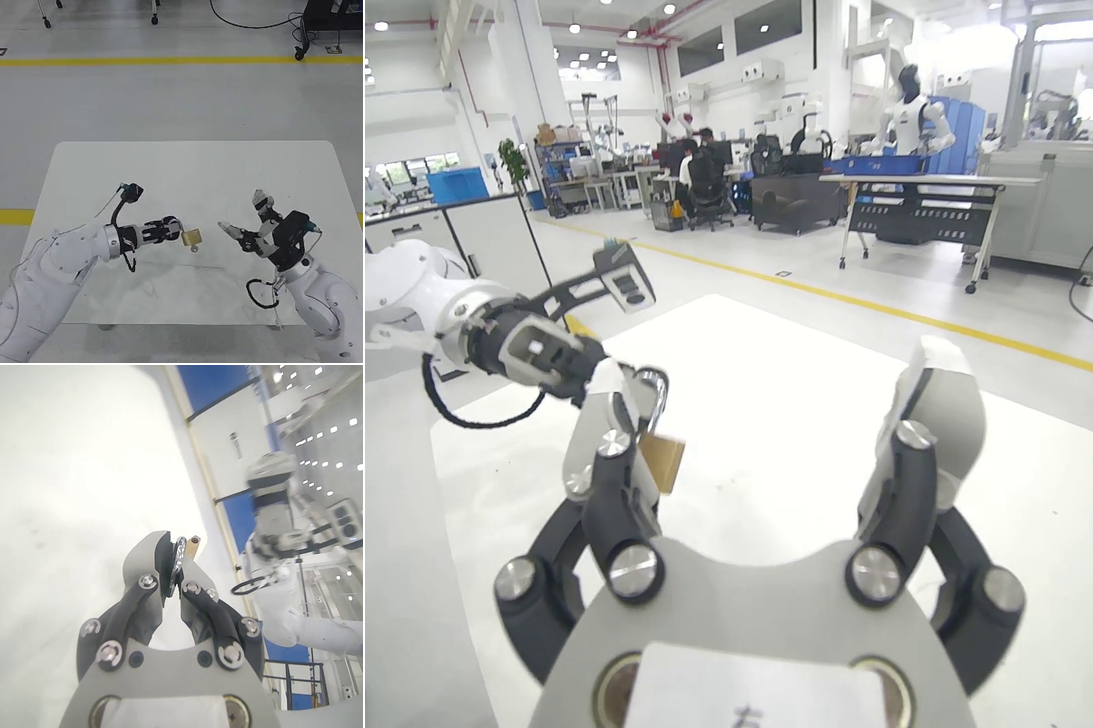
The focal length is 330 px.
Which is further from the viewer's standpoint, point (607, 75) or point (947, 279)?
point (607, 75)

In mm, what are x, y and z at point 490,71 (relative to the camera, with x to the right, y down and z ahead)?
(-4126, -4999, 5031)

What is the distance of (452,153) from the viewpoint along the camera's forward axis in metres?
5.309

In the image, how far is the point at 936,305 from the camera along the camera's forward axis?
204.9 cm

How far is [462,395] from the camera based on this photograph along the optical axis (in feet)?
6.168

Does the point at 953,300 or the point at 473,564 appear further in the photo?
the point at 953,300

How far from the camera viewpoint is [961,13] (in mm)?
3964

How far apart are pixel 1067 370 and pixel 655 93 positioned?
8028 millimetres

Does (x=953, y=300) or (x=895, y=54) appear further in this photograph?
(x=895, y=54)

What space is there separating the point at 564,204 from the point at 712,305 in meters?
6.590

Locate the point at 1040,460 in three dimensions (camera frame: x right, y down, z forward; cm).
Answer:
(35.0, 11.0, 33.6)

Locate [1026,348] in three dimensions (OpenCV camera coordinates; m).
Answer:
(1.536, -0.076, 1.546)

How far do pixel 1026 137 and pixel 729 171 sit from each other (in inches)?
150.32

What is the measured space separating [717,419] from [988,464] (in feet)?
1.073

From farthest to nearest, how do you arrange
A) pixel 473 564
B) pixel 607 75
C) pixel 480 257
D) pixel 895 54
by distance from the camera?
pixel 607 75
pixel 895 54
pixel 480 257
pixel 473 564

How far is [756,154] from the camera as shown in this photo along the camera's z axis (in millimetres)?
4313

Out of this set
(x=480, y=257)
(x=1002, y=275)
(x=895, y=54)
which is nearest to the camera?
(x=480, y=257)

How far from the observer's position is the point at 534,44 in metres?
4.404

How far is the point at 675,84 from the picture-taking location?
631.9 cm

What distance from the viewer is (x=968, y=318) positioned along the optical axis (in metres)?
1.851

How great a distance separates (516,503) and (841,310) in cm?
211.0

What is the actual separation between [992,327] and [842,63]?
588.5 cm

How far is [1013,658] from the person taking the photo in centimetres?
21.1
